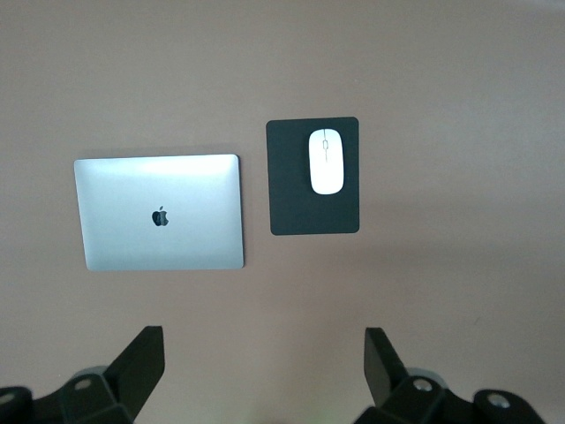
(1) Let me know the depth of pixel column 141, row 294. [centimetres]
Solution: 66.7 centimetres
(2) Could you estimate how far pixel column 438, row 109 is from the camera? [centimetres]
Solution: 59.9 centimetres
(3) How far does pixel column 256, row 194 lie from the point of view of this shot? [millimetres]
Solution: 631 millimetres
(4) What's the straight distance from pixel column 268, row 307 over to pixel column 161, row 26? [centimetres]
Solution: 54.5 centimetres
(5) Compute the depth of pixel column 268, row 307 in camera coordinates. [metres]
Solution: 0.665 metres
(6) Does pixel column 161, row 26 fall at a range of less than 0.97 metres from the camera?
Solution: Yes
